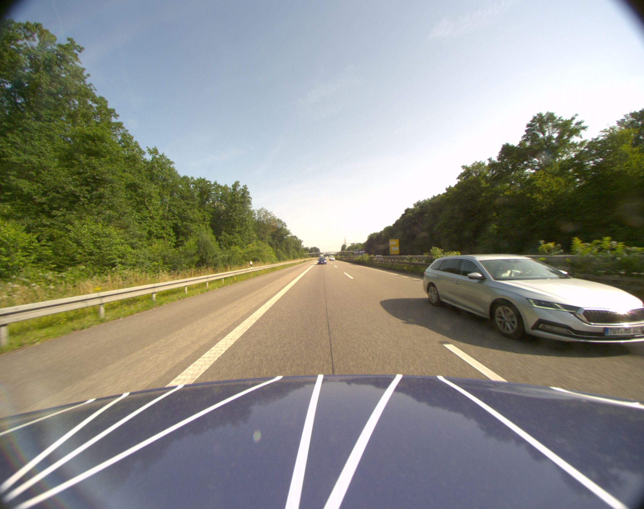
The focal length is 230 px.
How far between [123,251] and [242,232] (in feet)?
186

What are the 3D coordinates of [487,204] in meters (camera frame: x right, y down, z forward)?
(36.04, -10.94, 51.20)

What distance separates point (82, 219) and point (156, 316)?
62.6 feet

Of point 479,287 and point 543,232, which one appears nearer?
point 479,287

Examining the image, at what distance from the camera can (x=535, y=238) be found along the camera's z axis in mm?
36503

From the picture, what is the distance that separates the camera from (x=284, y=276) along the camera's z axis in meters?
20.0

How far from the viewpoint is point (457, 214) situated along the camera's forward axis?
57758mm

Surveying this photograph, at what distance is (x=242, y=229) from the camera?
7123cm

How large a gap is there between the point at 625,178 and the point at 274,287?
144 ft

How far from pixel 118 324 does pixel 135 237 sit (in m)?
18.6

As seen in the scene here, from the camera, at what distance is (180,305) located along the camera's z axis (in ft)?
28.7

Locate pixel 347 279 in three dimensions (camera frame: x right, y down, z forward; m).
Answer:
(1.72, 1.76, 15.98)

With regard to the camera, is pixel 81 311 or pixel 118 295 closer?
pixel 81 311

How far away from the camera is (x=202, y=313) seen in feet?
23.9

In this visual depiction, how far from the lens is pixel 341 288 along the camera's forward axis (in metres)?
12.0

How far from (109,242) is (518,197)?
5360 centimetres

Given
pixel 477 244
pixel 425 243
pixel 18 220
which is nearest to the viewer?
pixel 18 220

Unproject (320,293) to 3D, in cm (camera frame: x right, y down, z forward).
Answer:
(-7, 177, 1052)

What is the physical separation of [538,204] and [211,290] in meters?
47.5

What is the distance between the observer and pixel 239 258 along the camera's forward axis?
3771cm

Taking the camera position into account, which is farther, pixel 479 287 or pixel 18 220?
pixel 18 220

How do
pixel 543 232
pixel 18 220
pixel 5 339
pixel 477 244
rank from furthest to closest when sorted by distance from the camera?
pixel 477 244 > pixel 543 232 > pixel 18 220 > pixel 5 339

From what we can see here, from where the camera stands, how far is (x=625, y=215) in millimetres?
27819
